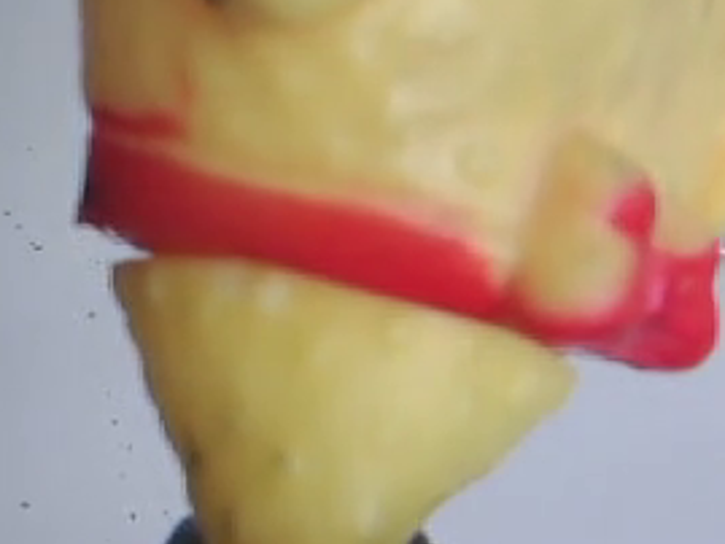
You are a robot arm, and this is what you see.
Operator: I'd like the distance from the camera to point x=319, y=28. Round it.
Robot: About 9 cm from the camera.
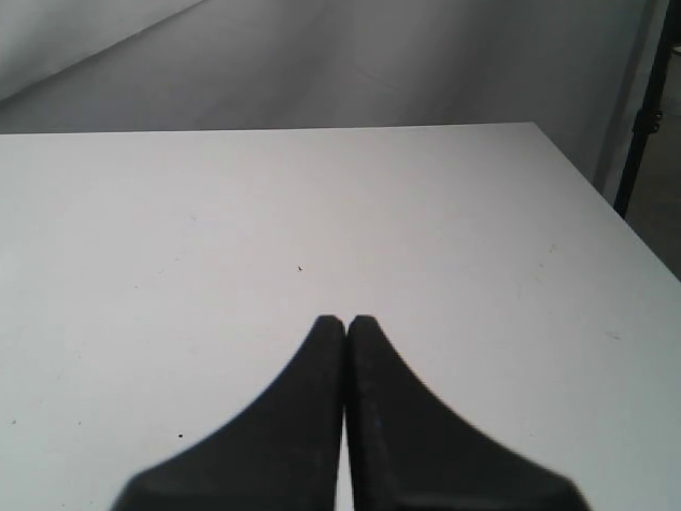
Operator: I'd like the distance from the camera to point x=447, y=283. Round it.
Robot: About 41 cm from the camera.
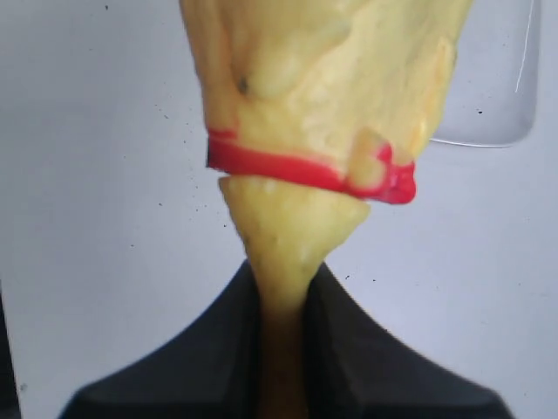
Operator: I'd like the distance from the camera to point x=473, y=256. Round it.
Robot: About 36 cm from the camera.
